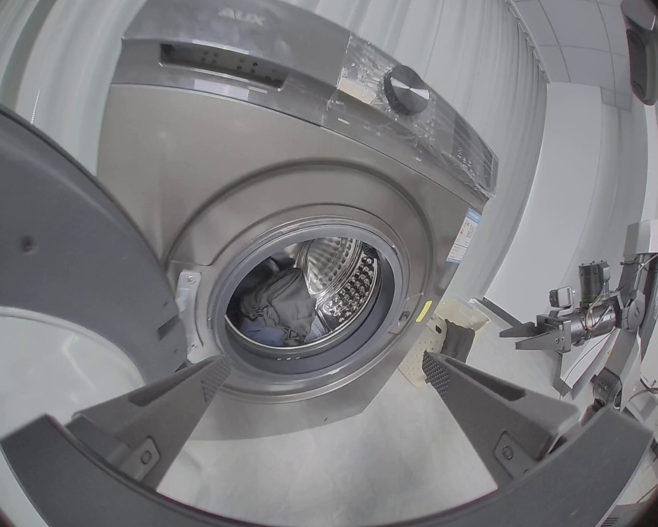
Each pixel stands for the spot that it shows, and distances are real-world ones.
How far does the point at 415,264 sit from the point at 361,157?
217 millimetres

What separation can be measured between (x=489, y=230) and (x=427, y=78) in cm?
136.0

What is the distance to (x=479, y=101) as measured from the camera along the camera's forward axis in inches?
32.74

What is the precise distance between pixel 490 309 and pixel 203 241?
104.80 inches

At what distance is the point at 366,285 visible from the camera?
1.473ft

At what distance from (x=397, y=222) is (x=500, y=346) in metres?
1.823

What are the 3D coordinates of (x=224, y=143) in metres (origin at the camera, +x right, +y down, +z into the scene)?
(-0.094, -0.108, 0.155)

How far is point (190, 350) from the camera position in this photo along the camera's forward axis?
24.9cm

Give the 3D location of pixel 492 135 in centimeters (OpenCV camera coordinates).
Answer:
(110.3, -83.7, 99.1)

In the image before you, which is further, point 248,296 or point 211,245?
point 248,296

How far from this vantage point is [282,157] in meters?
0.181

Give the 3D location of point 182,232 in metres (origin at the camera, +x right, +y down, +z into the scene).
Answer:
(-0.149, -0.030, 0.179)

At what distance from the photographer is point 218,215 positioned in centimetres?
19.2

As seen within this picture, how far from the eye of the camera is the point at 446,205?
11.86 inches

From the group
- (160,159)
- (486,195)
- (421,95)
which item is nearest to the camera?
(160,159)

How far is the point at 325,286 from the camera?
1.853 ft

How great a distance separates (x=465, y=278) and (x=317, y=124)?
1969mm

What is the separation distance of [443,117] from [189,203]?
1.104ft

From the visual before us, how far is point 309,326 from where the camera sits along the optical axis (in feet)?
1.512

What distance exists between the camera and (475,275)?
174.9 cm

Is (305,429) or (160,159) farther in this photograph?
(305,429)

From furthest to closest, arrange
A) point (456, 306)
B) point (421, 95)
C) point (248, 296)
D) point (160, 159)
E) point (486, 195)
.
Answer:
1. point (456, 306)
2. point (248, 296)
3. point (486, 195)
4. point (421, 95)
5. point (160, 159)

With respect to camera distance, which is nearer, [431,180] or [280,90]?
[280,90]
